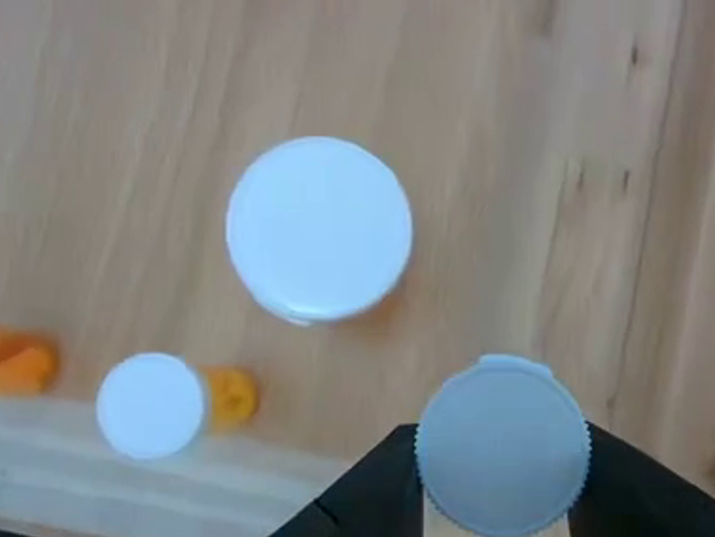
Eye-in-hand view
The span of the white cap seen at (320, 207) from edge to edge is 5 centimeters.
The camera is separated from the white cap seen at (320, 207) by 15 centimeters.
